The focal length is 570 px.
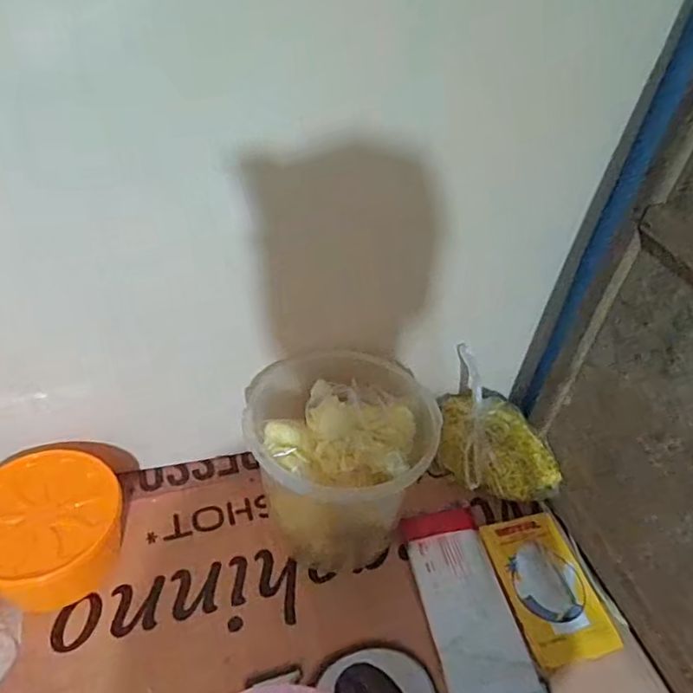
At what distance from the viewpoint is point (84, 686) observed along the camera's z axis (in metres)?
0.700

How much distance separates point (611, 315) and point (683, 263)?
0.440 ft

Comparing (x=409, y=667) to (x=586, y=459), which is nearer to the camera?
(x=409, y=667)

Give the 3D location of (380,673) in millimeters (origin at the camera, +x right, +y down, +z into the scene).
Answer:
(44, 421, 736)

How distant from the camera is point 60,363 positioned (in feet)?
2.631

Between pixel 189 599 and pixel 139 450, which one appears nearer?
pixel 189 599

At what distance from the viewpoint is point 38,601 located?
757mm

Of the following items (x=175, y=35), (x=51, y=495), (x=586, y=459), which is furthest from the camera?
(x=586, y=459)

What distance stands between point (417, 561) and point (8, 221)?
27.87 inches

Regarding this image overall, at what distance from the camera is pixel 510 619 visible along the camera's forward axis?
2.573 feet

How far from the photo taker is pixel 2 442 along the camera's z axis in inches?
31.74

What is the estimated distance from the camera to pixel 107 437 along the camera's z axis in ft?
2.845

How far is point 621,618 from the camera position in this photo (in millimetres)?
798

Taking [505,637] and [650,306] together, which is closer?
[650,306]

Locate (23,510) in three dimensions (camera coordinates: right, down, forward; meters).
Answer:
(-0.423, 0.215, 0.748)

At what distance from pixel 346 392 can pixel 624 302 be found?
38.0 cm

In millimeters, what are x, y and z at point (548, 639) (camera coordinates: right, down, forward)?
(272, 394, 767)

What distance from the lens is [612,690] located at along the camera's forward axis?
2.389 ft

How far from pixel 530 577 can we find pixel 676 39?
71.9cm

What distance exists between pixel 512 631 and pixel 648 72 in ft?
2.439

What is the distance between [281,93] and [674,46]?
1.553ft

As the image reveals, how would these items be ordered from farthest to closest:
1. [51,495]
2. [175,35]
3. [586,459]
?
[586,459] > [51,495] > [175,35]

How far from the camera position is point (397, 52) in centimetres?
68.6
